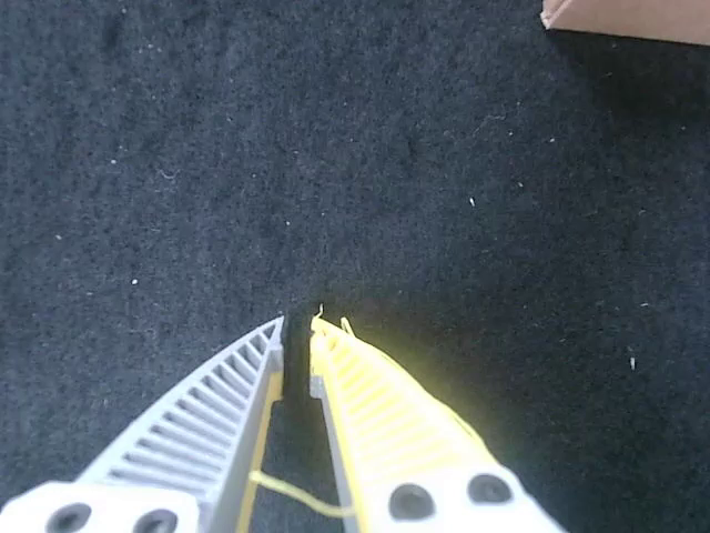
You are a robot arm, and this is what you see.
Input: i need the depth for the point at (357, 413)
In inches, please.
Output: 3.7 in
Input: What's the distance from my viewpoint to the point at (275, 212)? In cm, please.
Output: 13.7 cm
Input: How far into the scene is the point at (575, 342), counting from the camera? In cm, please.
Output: 13.7 cm
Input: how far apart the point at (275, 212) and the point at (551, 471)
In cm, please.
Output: 10.1 cm
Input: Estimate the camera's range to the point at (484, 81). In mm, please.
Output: 140 mm
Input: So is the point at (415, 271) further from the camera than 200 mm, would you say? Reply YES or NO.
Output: NO
